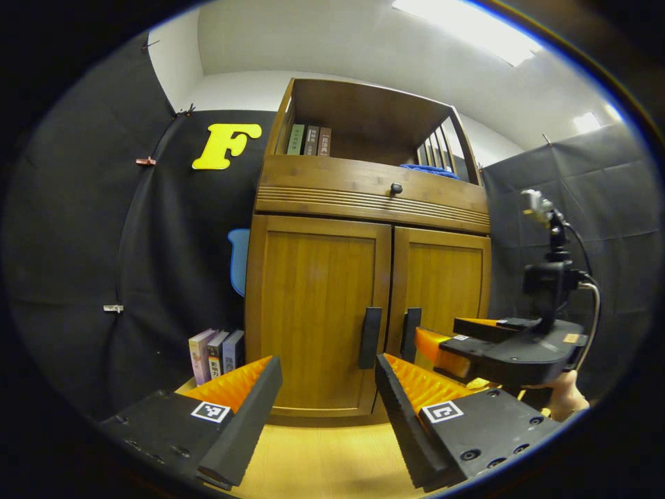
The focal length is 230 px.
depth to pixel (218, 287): 78.5 cm
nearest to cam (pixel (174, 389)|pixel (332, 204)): pixel (332, 204)
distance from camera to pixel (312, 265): 42.6 cm
